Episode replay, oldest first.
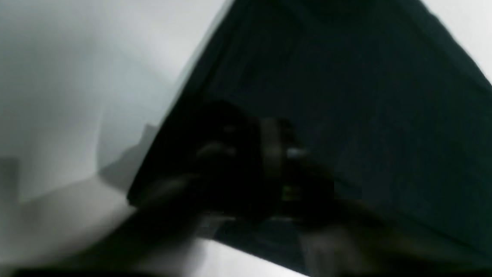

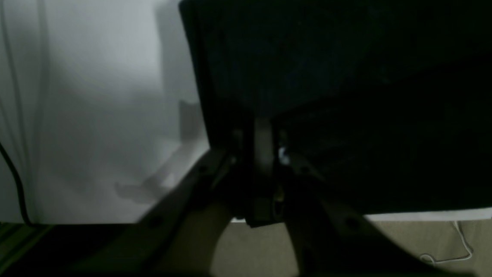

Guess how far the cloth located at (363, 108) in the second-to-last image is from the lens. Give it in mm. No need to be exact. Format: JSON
{"value_mm": 225}

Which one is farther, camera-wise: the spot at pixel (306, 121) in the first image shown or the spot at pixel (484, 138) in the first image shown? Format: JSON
{"value": "spot at pixel (484, 138) in the first image shown"}

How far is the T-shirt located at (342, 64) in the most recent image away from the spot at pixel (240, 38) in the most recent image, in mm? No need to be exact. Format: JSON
{"value_mm": 70}

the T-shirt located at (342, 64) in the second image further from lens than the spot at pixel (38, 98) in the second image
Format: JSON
{"value": false}

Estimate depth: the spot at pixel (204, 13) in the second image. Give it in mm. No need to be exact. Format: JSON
{"value_mm": 150}

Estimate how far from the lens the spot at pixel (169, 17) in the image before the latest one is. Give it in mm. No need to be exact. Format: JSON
{"value_mm": 168}

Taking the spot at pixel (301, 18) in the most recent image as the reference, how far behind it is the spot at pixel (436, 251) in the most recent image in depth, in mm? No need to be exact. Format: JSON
{"value_mm": 851}

